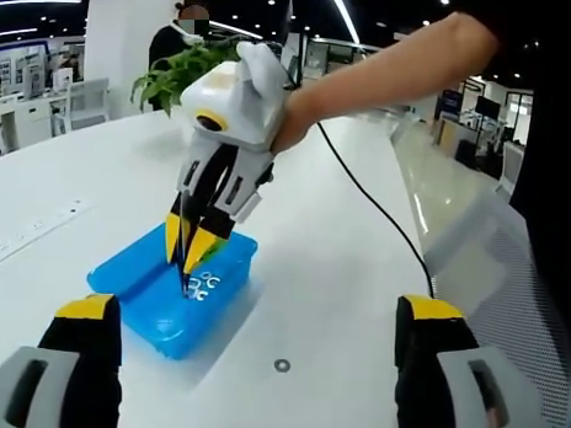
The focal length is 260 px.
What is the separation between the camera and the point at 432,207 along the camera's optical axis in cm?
260.2

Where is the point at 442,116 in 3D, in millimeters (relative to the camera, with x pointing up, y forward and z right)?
(1992, 4665, 3523)

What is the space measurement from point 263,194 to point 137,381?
1.370ft

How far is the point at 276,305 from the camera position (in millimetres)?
296

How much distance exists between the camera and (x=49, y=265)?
0.245 metres

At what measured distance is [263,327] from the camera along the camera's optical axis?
26.5cm

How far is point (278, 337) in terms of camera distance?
25.8 centimetres

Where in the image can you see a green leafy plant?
[191, 71]

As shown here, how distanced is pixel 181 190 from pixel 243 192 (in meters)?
0.063

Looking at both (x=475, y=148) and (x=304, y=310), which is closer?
(x=304, y=310)

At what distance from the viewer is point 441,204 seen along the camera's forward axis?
2.677 m

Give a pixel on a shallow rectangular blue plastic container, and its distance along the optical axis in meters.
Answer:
(154, 306), 0.254 meters

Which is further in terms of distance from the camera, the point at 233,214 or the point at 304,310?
the point at 304,310

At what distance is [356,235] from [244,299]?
238 mm

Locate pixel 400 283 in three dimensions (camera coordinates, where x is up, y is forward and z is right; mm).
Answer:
(-106, 351, 172)

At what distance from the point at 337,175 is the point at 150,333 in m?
0.607

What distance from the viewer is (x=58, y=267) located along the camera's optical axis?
249 millimetres

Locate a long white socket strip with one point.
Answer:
(31, 237)

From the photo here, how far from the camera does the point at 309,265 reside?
1.206ft

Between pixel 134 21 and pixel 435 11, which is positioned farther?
pixel 435 11
